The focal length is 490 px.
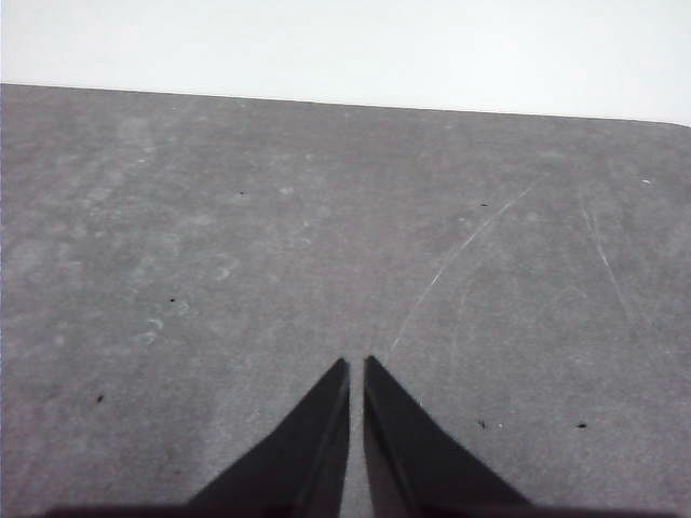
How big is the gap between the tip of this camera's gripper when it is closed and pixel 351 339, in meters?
0.18

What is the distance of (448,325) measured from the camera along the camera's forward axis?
0.32 m

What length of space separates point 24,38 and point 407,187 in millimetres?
550

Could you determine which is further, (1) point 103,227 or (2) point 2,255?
(1) point 103,227

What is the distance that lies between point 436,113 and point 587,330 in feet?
1.45

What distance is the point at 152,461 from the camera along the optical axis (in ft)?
0.73

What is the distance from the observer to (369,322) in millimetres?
313

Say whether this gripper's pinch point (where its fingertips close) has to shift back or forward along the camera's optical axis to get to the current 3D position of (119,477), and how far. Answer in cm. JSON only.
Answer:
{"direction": "forward", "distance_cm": 9.3}

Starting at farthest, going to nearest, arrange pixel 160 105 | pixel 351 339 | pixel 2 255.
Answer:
pixel 160 105
pixel 2 255
pixel 351 339

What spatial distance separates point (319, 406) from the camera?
0.10m

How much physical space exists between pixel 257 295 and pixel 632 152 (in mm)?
514

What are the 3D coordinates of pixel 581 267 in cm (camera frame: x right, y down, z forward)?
(17.7, 0.7, 38.2)

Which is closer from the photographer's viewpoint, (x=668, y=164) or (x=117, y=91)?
(x=668, y=164)

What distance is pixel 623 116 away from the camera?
2.280 ft

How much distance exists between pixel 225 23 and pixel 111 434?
550 millimetres

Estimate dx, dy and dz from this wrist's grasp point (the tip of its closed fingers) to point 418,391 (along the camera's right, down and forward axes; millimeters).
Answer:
(34, 44, 145)

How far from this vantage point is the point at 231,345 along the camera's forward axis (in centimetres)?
28.7

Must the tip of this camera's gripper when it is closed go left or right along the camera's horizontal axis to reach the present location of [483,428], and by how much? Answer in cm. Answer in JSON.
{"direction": "right", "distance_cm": 6.5}

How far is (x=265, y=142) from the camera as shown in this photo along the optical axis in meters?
0.55

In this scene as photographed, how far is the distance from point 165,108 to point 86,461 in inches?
20.01

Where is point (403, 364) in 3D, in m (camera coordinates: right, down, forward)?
(0.029, 0.062, 0.285)

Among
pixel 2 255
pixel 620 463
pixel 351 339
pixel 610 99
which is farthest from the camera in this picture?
pixel 610 99

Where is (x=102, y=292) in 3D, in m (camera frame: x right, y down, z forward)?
(-0.164, 0.023, 0.318)

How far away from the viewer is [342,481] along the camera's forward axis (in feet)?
0.35

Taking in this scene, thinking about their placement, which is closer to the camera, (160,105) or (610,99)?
(160,105)

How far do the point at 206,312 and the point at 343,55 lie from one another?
46.1 cm

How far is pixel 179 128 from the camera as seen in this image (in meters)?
0.57
